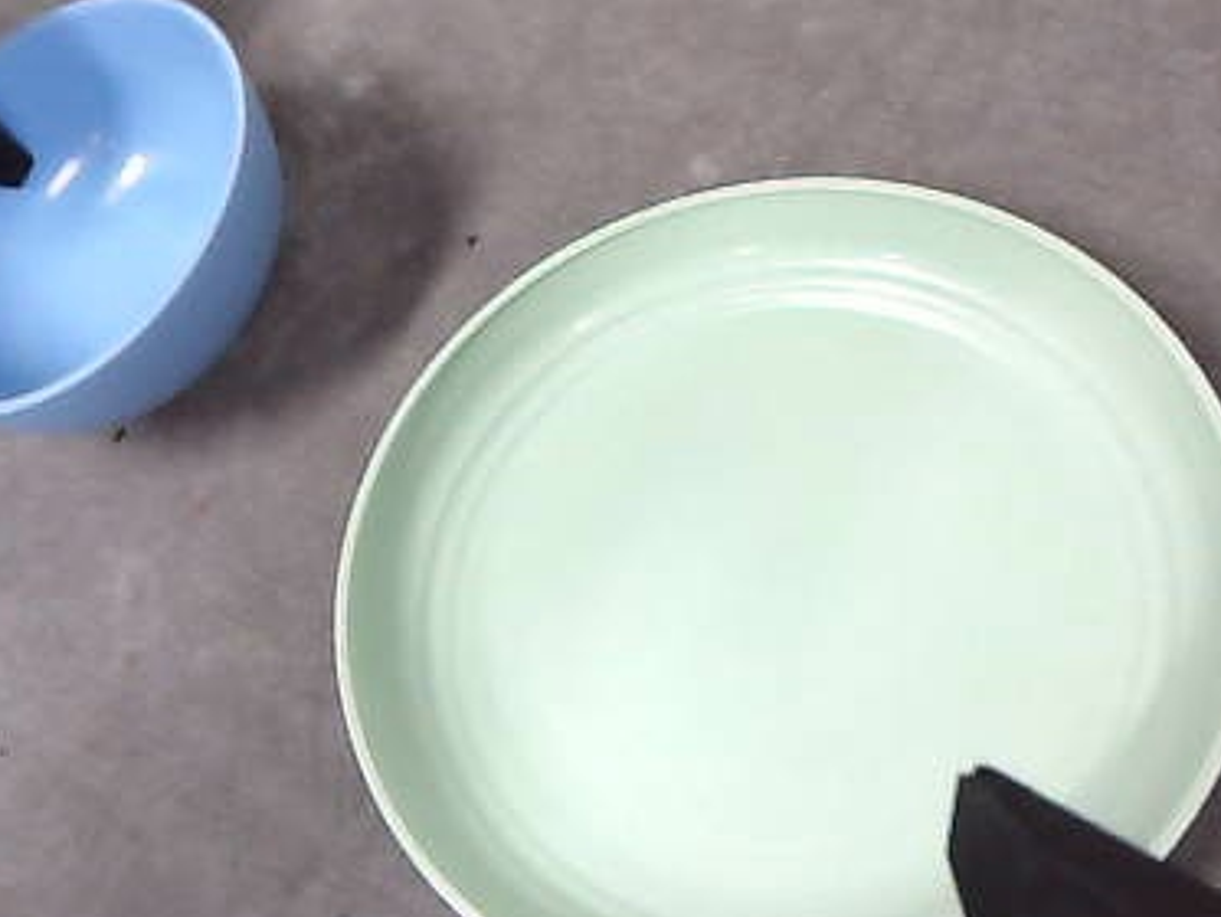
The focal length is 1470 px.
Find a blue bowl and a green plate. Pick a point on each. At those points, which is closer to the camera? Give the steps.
Blue bowl: pixel (73, 224), depth ≈ 46.2 cm
Green plate: pixel (800, 604), depth ≈ 33.6 cm
Comparison: 33.6 < 46.2
Closer to the camera: green plate
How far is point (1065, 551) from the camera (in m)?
0.320
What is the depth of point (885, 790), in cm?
31.2
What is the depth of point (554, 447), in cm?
37.6
